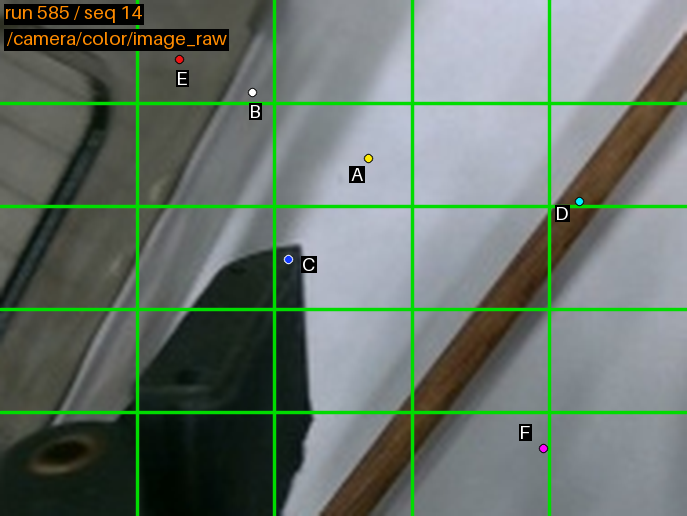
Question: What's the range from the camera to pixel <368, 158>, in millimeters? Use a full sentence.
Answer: Measured from the camera, pixel <368, 158> is 139 mm away.

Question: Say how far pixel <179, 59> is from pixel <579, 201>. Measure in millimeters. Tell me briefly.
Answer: Straight-line distance, pixel <179, 59> to pixel <579, 201>: 68 mm.

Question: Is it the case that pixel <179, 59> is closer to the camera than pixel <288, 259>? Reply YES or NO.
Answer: NO

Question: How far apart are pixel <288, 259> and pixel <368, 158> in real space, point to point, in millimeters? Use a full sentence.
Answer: The distance of pixel <288, 259> from pixel <368, 158> is about 48 mm.

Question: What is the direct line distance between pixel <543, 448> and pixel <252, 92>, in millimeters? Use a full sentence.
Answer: A string stretched from pixel <543, 448> to pixel <252, 92> would measure 80 mm.

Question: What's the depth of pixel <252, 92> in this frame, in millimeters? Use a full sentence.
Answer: The distance between the lens and pixel <252, 92> is 144 mm.

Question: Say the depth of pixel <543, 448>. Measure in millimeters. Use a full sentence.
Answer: The range from the camera to pixel <543, 448> is 129 mm.

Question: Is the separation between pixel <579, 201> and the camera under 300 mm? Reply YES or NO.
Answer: YES

